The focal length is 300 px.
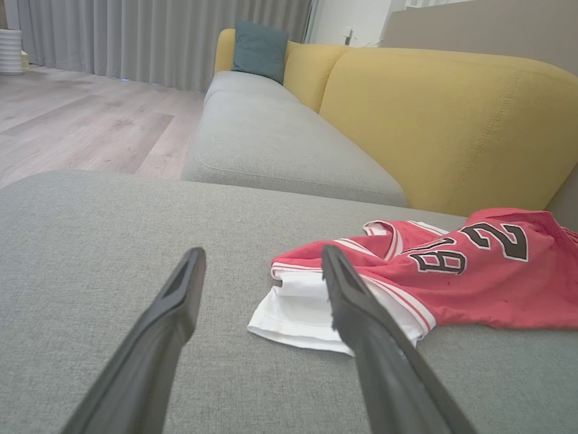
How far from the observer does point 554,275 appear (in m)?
0.37

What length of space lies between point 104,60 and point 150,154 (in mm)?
2583

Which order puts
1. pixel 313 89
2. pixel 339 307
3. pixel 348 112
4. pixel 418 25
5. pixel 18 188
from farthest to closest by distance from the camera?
pixel 313 89
pixel 418 25
pixel 348 112
pixel 18 188
pixel 339 307

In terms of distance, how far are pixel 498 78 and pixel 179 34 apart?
3498mm

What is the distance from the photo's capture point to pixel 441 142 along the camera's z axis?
2.496 ft

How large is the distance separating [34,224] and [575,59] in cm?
116.9

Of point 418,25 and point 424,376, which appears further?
point 418,25

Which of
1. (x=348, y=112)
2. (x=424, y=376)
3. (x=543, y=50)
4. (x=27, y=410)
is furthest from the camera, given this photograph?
(x=348, y=112)

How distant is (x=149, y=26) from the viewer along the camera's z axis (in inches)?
122.18

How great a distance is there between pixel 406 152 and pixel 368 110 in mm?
325

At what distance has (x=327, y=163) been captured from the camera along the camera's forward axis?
757 mm

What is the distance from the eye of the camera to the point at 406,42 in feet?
5.04

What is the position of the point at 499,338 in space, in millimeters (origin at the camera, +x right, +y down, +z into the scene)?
(204, 118, 292)

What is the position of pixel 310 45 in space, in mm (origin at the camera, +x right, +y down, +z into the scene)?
(151, -1247, 2195)

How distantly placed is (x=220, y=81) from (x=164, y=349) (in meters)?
2.11

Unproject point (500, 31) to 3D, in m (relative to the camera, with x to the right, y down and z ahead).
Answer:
(0.683, -0.599, 0.999)

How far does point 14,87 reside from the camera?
81.59 inches

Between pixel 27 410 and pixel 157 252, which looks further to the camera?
pixel 157 252

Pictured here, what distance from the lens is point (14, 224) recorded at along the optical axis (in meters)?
0.28

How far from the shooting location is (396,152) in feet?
3.03

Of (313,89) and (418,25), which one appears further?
(313,89)

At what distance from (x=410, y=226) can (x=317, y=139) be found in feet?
1.81

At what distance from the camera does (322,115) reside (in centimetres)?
160.7
